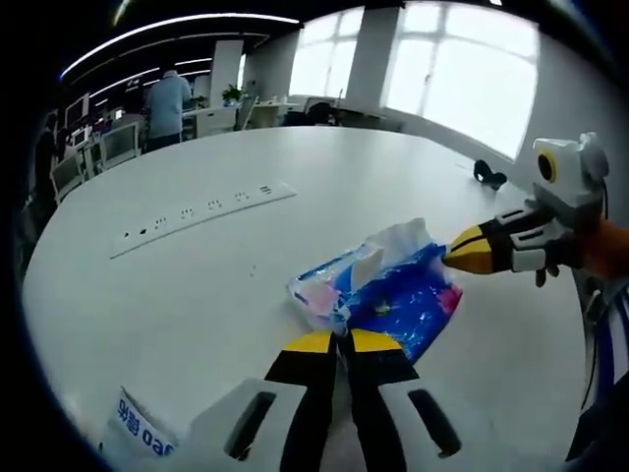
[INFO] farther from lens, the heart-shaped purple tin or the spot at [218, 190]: Heart-shaped purple tin not visible
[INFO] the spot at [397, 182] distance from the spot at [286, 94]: 4.408 m
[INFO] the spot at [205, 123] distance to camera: 2.004 m
